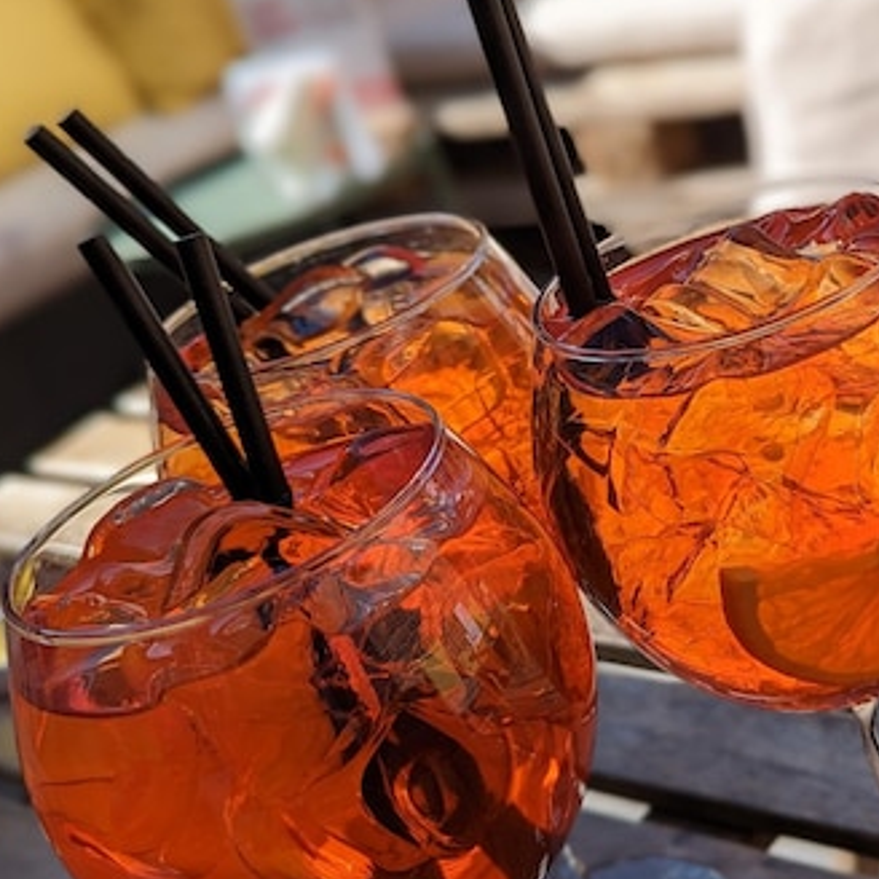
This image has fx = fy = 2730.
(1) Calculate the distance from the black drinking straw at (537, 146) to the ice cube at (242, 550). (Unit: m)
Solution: 0.099
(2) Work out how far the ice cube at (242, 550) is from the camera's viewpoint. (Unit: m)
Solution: 0.507
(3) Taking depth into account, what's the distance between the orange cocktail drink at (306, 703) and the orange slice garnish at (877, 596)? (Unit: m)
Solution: 0.112
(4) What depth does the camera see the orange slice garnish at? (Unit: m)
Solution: 0.528
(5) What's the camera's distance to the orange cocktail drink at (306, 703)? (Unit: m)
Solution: 0.493
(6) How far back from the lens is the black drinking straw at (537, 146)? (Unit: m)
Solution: 0.538
